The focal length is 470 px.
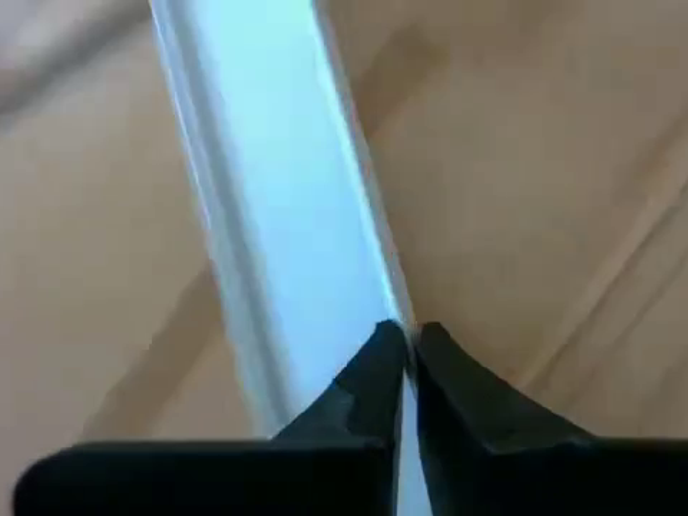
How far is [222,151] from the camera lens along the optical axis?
15.6cm

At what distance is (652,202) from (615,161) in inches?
0.74

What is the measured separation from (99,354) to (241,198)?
0.07 metres

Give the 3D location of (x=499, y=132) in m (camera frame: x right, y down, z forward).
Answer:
(0.053, -0.043, 0.156)

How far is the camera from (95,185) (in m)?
0.16

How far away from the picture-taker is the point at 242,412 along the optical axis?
15.4cm

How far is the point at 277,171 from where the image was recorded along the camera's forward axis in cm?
15.2

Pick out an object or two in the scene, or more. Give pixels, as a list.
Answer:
- white strip (380, 307)

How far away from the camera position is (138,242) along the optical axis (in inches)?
6.36

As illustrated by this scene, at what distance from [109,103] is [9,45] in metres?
0.04

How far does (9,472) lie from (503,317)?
0.567 feet

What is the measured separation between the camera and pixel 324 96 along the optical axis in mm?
150

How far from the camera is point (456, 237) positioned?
0.15 metres

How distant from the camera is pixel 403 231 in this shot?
0.512ft

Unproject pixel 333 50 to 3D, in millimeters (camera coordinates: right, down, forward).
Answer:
(-4, -70, 157)
